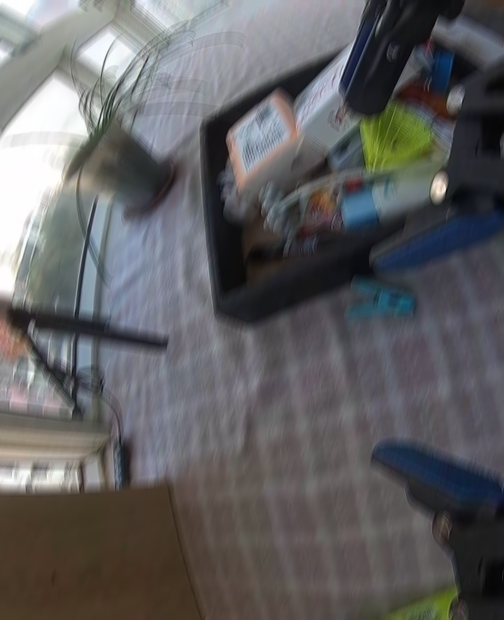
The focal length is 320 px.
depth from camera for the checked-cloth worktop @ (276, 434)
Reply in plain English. 0.257 m.
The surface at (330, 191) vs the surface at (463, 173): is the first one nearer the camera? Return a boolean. false
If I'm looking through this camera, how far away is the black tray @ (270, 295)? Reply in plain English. About 0.257 m from the camera.
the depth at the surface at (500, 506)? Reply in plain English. Maybe 0.047 m.
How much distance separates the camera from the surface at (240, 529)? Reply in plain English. Roughly 0.245 m from the viewpoint.
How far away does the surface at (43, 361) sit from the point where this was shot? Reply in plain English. Close to 0.320 m.
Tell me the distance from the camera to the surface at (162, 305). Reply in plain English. Maybe 0.392 m.
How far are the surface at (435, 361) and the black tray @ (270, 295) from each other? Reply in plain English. 0.136 m
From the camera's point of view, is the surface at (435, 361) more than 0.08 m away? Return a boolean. true
